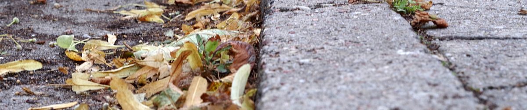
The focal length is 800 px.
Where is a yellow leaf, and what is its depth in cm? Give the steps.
Location: (118, 72)
Edge pixels: (92, 75), (139, 68)
Size in the image = sqrt((139 - 92)**2 + (75 - 68)**2) = 48 px
True size ~ 5.7 cm
Distance from the camera = focal length * true size / size in the image = 800 * 5.7 / 48 = 95.0 cm
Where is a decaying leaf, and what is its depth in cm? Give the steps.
Location: (203, 36)
Edge pixels: (166, 45), (239, 31)
Size in the image = sqrt((239 - 166)**2 + (45 - 31)**2) = 74 px
True size ~ 9.7 cm
Distance from the camera = focal length * true size / size in the image = 800 * 9.7 / 74 = 104.9 cm
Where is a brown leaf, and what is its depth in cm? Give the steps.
Location: (240, 54)
Edge pixels: (220, 44), (254, 61)
Size in the image = sqrt((254 - 220)**2 + (61 - 44)**2) = 38 px
True size ~ 4.1 cm
Distance from the camera = focal length * true size / size in the image = 800 * 4.1 / 38 = 86.3 cm
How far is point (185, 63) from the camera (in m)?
0.899
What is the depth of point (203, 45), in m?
0.922
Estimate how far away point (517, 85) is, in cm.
72.5
